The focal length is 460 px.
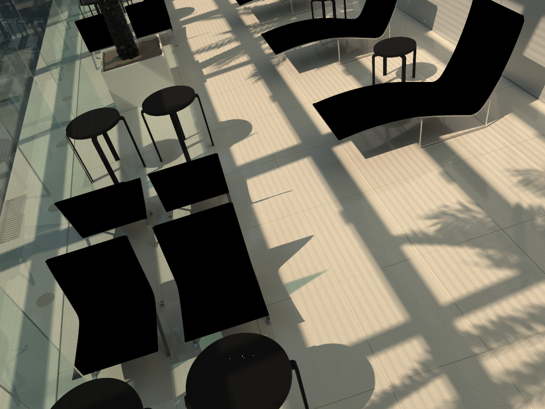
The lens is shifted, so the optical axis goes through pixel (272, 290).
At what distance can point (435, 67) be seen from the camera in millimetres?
6647

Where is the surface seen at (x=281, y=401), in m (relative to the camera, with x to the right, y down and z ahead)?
(0.05, 0.66, 2.75)

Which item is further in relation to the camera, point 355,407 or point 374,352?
point 374,352

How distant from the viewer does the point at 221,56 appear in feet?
27.2

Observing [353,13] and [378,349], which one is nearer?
[378,349]

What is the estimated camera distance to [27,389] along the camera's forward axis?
338 cm

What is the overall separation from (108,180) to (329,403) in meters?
4.44

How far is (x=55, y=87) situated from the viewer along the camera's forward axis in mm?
7059

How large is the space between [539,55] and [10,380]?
651 centimetres

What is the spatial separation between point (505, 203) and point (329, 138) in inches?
91.4

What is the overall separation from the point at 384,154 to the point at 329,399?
324 cm

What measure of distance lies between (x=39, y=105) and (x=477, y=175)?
4.60 meters

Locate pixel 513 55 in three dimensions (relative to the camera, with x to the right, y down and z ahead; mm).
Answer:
(3083, -3003, 5926)

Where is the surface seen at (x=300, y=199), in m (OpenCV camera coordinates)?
(0.31, -1.03, 5.21)

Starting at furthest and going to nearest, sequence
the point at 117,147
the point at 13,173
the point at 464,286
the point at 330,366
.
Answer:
1. the point at 117,147
2. the point at 13,173
3. the point at 464,286
4. the point at 330,366

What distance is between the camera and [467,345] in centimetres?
364

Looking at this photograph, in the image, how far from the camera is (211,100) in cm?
724

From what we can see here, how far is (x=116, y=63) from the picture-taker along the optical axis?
730cm

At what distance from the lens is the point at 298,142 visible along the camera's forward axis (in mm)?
5993

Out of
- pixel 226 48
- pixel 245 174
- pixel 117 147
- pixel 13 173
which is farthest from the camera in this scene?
pixel 226 48

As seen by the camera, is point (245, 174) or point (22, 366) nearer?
point (22, 366)

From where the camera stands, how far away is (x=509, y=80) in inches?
239

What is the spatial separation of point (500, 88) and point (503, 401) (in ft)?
14.8
